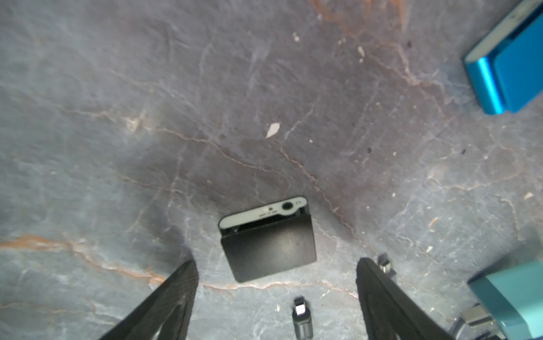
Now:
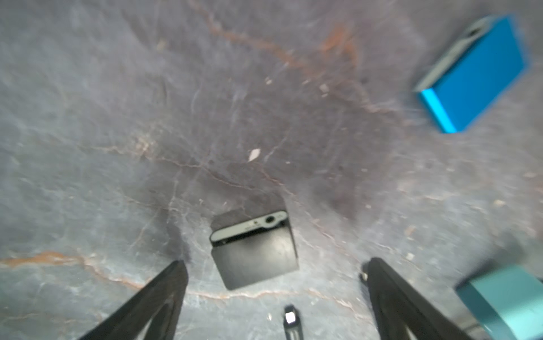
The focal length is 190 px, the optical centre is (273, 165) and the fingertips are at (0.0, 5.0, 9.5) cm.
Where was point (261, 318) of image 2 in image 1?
[269, 309]
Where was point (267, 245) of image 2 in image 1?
[284, 235]
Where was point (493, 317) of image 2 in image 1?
[509, 312]
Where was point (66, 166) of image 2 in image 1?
[45, 134]
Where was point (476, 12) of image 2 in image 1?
out of view
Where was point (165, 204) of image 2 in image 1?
[166, 184]
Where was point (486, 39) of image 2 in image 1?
out of view
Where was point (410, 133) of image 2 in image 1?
[450, 113]
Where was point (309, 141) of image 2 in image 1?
[337, 116]
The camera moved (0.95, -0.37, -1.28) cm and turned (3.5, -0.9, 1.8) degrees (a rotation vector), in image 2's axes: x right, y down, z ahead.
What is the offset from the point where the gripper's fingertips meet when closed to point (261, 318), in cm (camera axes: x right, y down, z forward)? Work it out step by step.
Match in image 1: (269, 309)
Lens distortion: small
Without the rotation = (269, 309) rotated by (-3.5, 0.9, -1.8) degrees = (277, 328)
Disparity in x = 277 − 261 = 16 px
Pixels from centre = 277 − 273 = 4 px
Depth = (focal length × move right − pixels from centre × move ahead) ÷ disparity = (190 × 0.95 − 4 × (-1.28)) ÷ 16 = (180.5 − (-5.12)) ÷ 16 = 185.62 ÷ 16 = 11.6 cm
Right of the camera ≈ -0.7 cm
Down from the camera ≈ 8.8 cm
From the fingertips = (right, down, depth) − fingertips = (-0.7, 8.8, 11.6) − (0.0, 5.0, 9.5) = (-0.7, 3.8, 2.1) cm
Would closing now pinch that exact spot? no
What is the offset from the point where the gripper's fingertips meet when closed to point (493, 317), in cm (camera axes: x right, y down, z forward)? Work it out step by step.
Match in image 1: (509, 312)
Lens distortion: small
Without the rotation = (509, 312) rotated by (-3.5, 0.9, -1.8) degrees = (534, 327)
Disparity in x = 534 − 493 = 41 px
Pixels from centre = 534 − 273 = 261 px
Depth = (focal length × move right − pixels from centre × move ahead) ÷ disparity = (190 × 0.95 − 261 × (-1.28)) ÷ 41 = (180.5 − (-334.08)) ÷ 41 = 514.58 ÷ 41 = 12.6 cm
Right of the camera ≈ 14.6 cm
Down from the camera ≈ 9.6 cm
From the fingertips = (right, down, depth) − fingertips = (14.6, 9.6, 12.6) − (0.0, 5.0, 9.5) = (14.6, 4.6, 3.1) cm
Would closing now pinch that exact spot? no
